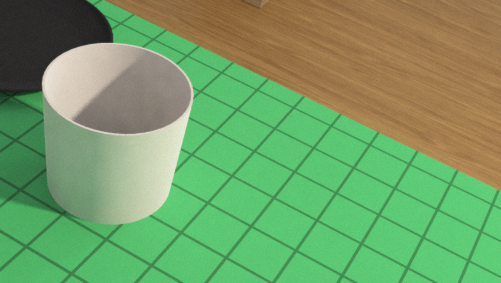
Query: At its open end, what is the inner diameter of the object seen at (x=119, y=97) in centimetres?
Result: 10.0cm
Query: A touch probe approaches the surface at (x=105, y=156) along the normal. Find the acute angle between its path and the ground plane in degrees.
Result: 3 deg
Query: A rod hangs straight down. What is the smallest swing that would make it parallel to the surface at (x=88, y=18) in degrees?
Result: 66 deg
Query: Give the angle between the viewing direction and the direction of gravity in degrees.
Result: 50 deg
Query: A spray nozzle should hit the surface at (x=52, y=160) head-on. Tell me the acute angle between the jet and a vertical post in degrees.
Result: 87 deg
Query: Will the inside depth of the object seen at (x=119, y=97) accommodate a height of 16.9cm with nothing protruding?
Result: nope
